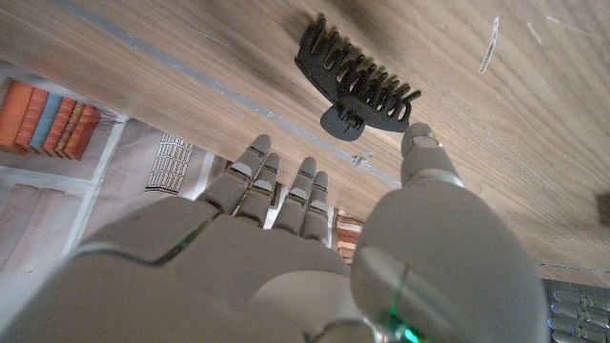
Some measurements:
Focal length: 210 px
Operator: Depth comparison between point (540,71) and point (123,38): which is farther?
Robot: It's point (123,38).
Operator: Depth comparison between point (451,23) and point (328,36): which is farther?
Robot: It's point (328,36).
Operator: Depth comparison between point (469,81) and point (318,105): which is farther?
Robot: It's point (318,105).
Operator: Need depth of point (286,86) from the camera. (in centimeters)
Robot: Depth: 22.5 cm.
